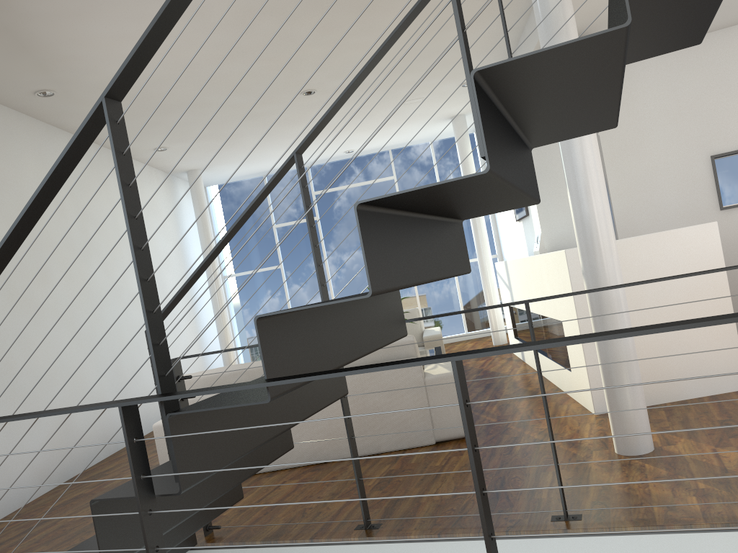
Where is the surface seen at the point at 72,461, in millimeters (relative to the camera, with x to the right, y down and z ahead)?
(-1894, 1078, 4080)

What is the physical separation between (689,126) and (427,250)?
4.05 metres

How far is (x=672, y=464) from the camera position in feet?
7.67

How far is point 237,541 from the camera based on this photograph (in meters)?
2.38

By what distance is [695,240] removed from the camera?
3.15 m

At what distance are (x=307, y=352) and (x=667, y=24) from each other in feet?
3.77

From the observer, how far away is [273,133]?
5.93 metres

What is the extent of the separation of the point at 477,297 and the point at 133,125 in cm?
434

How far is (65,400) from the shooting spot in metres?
4.13

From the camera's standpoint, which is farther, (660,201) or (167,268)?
(167,268)

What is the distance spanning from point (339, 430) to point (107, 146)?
3516 mm

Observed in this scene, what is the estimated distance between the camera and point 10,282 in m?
3.80

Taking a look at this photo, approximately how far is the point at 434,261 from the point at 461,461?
1.52 meters

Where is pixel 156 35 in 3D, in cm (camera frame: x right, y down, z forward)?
(-43, -52, 128)

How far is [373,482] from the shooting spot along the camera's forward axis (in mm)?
2790

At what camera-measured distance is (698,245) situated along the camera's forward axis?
3.15 metres

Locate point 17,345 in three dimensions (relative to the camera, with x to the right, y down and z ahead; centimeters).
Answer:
(-207, 31, 376)

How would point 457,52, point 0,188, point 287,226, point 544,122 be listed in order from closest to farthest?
point 544,122 → point 0,188 → point 457,52 → point 287,226

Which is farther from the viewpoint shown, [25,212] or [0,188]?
[0,188]

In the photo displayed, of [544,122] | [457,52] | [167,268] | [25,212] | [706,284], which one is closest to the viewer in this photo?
[25,212]

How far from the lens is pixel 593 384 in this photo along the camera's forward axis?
3201 mm

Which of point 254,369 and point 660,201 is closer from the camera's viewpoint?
point 254,369

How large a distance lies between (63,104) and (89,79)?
45cm
